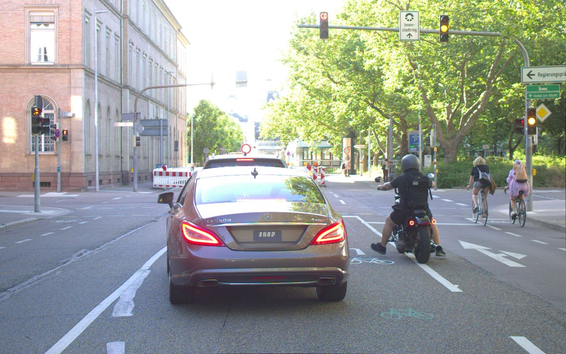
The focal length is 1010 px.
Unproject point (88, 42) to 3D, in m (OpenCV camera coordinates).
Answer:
(-9.19, -6.21, 48.24)

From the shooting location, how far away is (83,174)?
158 feet

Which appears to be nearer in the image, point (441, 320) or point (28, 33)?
point (441, 320)

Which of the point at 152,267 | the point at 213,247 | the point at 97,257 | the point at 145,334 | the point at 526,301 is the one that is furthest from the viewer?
the point at 97,257

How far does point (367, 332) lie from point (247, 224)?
1581mm

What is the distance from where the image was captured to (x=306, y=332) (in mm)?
9200

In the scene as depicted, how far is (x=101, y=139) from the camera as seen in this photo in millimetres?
51096

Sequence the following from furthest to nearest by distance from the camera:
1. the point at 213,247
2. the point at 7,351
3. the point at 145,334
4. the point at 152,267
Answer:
the point at 152,267, the point at 213,247, the point at 145,334, the point at 7,351

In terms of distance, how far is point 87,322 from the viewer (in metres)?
9.59

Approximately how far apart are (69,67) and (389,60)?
20767 mm

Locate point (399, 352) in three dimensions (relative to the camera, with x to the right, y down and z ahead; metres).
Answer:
(0.96, 1.44, 8.17)

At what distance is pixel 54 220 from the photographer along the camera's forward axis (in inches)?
1056

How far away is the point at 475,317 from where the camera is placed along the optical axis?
9910 millimetres

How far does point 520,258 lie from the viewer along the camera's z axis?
16073 mm

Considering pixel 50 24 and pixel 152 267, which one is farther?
pixel 50 24

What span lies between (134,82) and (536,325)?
53.0m

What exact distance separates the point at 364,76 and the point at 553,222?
4662 centimetres

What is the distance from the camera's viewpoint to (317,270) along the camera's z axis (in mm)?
9653

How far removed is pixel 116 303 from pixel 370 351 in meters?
3.76

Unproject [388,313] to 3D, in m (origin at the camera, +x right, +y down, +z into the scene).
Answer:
(1.07, 1.39, 10.09)

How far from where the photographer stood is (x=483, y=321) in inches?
383

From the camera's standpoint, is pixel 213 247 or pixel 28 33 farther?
pixel 28 33

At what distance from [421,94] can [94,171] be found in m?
20.4
